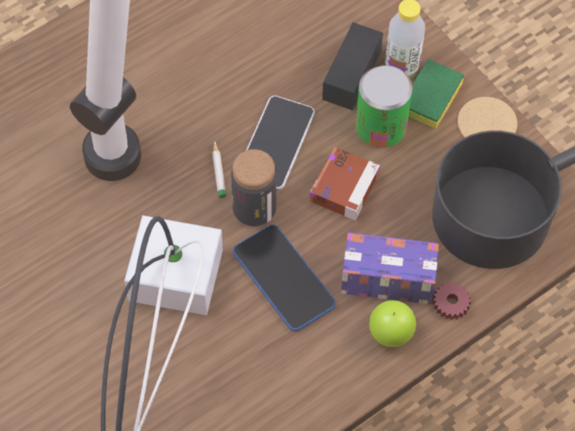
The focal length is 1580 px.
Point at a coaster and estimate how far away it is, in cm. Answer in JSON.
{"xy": [486, 116], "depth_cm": 229.8}
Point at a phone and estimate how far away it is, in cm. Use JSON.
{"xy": [282, 133], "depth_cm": 227.6}
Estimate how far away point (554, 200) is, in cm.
217.0
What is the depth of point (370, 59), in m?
2.293
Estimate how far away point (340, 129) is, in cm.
229.0
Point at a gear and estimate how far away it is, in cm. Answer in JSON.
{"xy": [448, 307], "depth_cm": 214.0}
